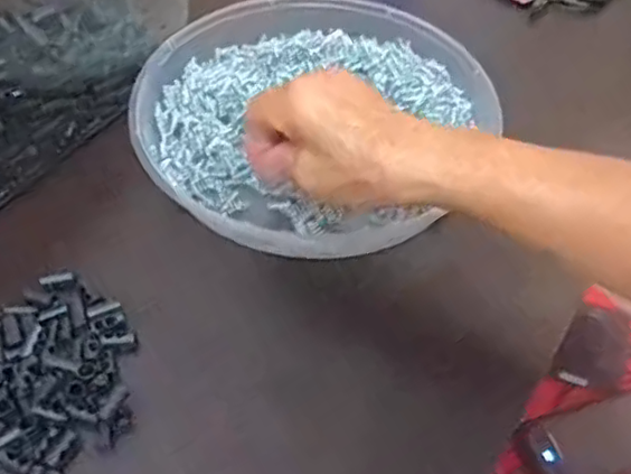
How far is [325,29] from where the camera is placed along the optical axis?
0.540 m

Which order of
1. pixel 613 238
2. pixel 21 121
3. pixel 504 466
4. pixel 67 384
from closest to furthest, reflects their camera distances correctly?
pixel 613 238 < pixel 67 384 < pixel 21 121 < pixel 504 466

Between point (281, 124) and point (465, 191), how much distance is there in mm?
101

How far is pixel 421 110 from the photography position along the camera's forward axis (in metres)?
0.488

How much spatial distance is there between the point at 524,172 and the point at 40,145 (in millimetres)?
294

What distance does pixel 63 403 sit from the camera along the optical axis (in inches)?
13.70

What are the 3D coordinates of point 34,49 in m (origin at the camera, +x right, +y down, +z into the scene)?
(-0.162, -0.108, 0.409)

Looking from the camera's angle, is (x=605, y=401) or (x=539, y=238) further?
(x=605, y=401)

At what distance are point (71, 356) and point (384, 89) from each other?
0.278m

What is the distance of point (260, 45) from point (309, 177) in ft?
0.672

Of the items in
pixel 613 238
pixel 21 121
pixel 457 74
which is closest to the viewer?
pixel 613 238

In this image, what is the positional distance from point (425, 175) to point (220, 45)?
25.3 cm

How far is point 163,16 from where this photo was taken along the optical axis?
0.548 meters

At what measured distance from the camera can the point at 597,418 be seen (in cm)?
67.3

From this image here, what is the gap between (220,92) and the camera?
0.500 m

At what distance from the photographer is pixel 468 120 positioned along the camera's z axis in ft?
1.585

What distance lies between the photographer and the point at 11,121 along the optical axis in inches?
16.21

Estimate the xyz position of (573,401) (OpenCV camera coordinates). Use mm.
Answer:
(248, 158, 680)

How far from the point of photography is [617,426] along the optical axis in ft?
2.193

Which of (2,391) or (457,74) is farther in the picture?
(457,74)

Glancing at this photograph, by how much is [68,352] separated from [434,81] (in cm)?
30.4

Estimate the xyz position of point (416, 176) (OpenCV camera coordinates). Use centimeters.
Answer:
(4.9, -2.9, 34.0)

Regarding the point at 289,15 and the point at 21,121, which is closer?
the point at 21,121
